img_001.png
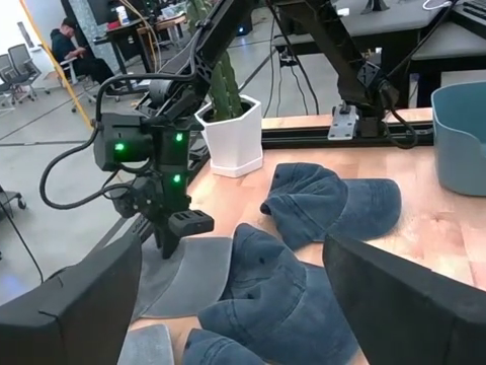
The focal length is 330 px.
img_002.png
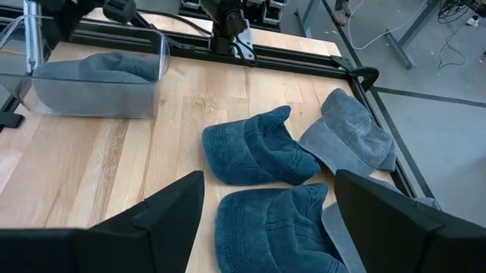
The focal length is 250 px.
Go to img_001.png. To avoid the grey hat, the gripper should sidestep left.
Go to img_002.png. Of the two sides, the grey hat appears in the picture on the right.
